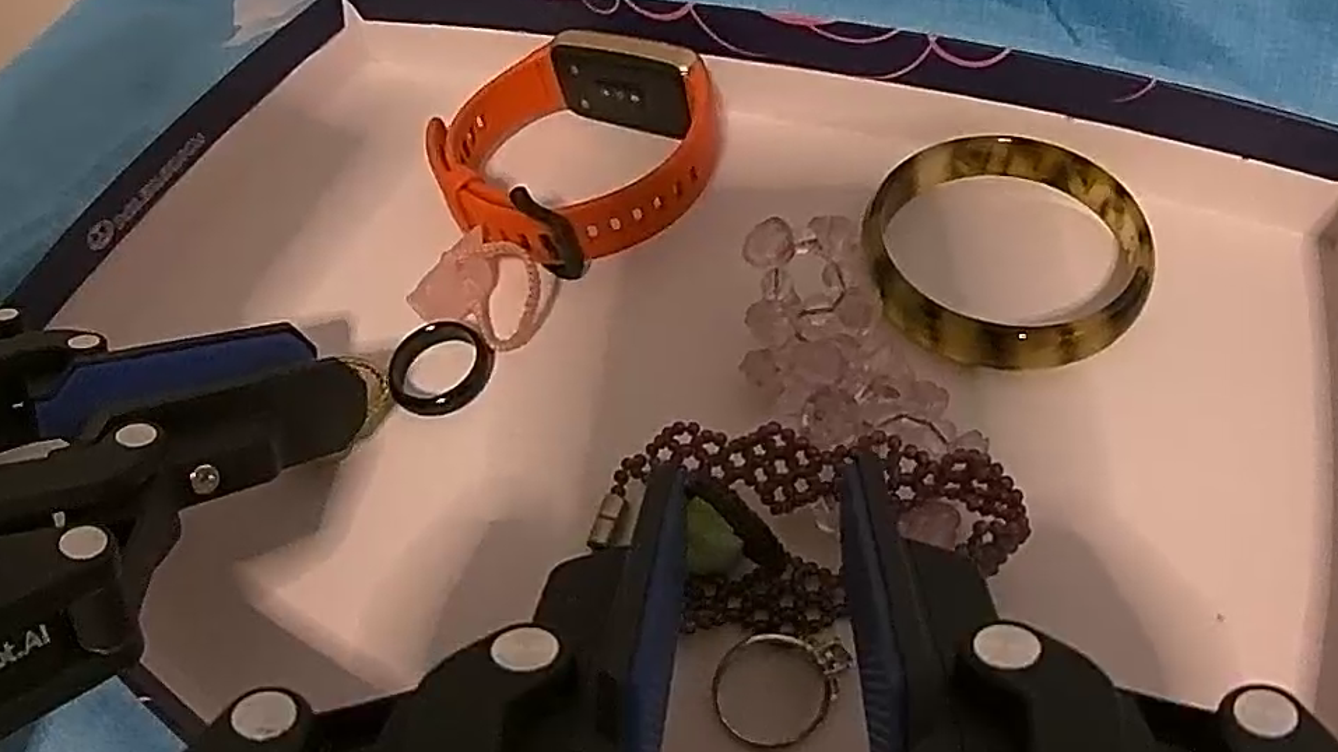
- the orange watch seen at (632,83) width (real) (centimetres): 6.6
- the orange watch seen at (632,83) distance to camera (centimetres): 20.2
